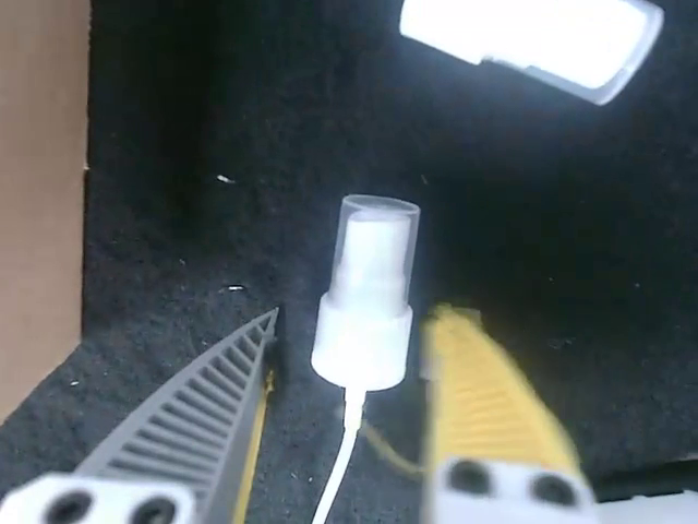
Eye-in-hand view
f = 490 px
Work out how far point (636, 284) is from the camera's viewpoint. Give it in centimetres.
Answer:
12.5 cm
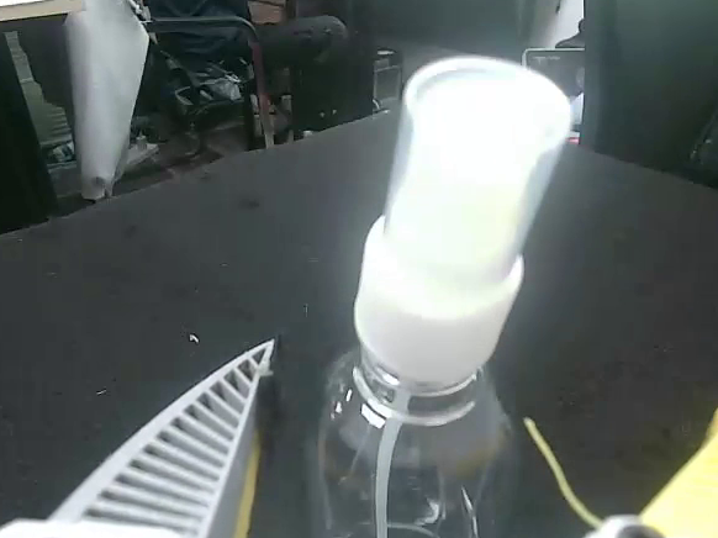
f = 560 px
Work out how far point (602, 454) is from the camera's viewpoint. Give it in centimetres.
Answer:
20.4 cm
